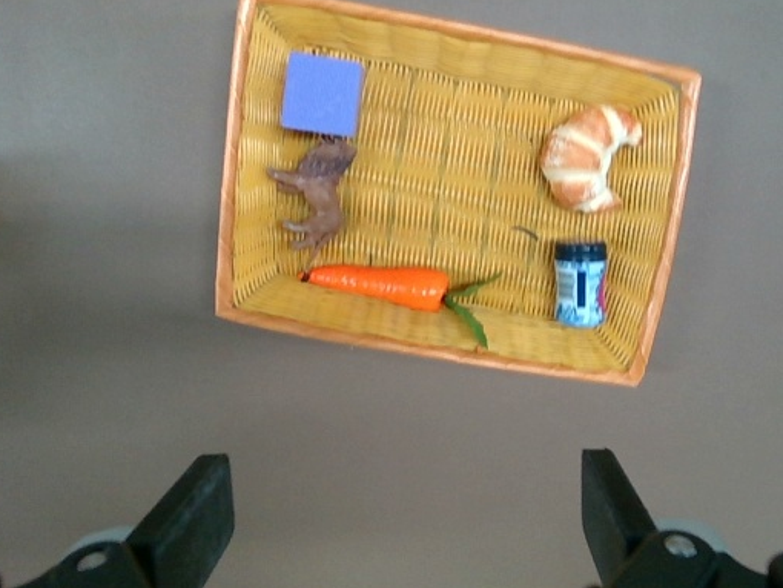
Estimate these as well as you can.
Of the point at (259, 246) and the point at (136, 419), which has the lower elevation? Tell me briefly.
It's the point at (136, 419).
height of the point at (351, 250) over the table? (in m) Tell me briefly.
Its height is 0.000 m.
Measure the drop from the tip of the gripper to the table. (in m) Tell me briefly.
I'd estimate 0.421 m.
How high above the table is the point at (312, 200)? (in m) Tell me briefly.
Its height is 0.025 m.
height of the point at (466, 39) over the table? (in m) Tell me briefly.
It's 0.057 m up.
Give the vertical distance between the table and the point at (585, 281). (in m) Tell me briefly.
It's 0.038 m up.
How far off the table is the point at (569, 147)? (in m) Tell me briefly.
It's 0.034 m up.
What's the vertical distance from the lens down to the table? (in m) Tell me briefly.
The camera is at 0.575 m.
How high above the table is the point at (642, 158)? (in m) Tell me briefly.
Its height is 0.021 m.
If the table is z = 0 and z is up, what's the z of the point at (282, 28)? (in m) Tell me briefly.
It's 0.040 m up.
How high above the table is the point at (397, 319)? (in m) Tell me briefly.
Its height is 0.032 m.
